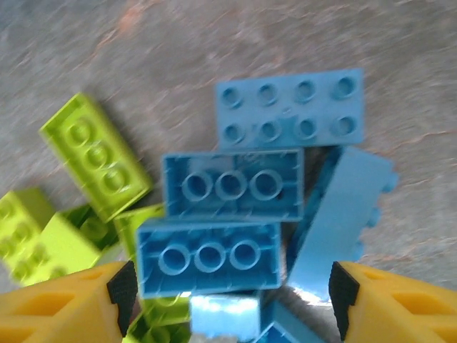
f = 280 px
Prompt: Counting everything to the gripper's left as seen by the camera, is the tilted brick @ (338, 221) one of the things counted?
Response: no

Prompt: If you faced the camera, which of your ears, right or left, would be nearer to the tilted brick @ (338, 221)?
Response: left

